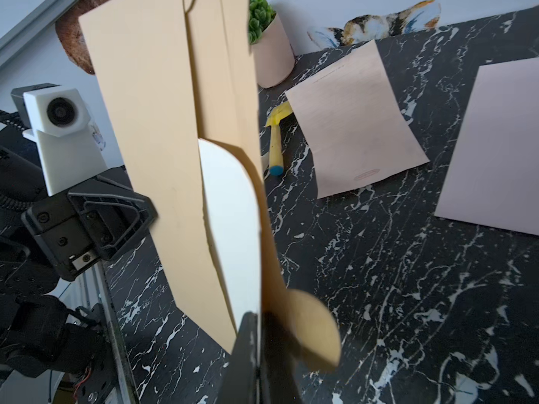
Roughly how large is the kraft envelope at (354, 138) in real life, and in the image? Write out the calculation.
Physical size ≈ 17.2 cm
Edge pixels: (323, 69), (374, 181)
Apparent size = √((374 − 323)² + (181 − 69)²) = 123 px
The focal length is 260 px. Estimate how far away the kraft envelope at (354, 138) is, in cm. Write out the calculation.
Distance = focal length × physical size / apparent size = 260 × 17.2 / 123 = 36.4 cm
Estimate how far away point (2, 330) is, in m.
0.33
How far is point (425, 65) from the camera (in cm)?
40.0
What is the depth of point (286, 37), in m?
0.61
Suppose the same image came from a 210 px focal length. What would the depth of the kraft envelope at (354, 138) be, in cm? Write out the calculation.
Distance = focal length × physical size / apparent size = 210 × 17.2 / 123 = 29.4 cm
